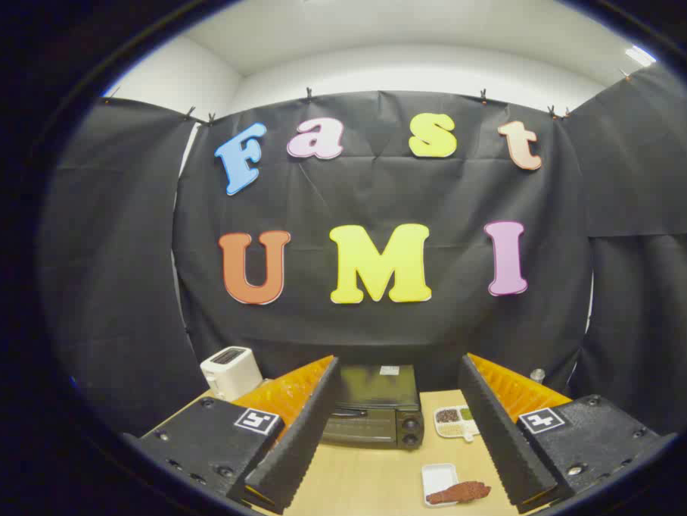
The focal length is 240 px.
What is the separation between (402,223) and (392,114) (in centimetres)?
53.6

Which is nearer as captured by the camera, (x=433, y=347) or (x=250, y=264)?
(x=433, y=347)

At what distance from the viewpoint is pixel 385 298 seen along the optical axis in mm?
792

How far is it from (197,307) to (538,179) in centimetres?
150.7

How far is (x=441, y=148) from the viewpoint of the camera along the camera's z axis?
30.36 inches

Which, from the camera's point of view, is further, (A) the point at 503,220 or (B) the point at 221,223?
(B) the point at 221,223

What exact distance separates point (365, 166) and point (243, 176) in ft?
1.696

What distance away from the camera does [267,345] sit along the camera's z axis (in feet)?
2.739

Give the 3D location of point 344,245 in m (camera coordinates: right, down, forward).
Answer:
(0.003, -0.050, 0.832)

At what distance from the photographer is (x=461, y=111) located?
767 millimetres

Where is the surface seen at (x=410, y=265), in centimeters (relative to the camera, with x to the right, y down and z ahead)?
(22.0, 2.9, 78.4)

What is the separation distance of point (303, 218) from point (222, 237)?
0.370 metres

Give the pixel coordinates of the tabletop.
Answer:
(365, 487)

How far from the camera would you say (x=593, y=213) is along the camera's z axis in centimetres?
54.3

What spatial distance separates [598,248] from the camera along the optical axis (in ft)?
1.744

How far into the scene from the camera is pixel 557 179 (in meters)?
0.635

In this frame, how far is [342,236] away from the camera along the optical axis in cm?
83.5

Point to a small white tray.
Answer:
(436, 480)
